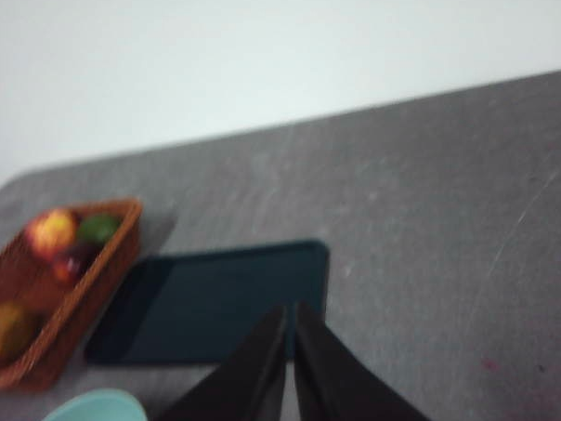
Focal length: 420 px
The end effector points straight at the plate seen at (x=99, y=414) after shifting 16.2cm to the left and 21.7cm down.
The gripper's remaining advance to be level with the plate is 17.0cm.
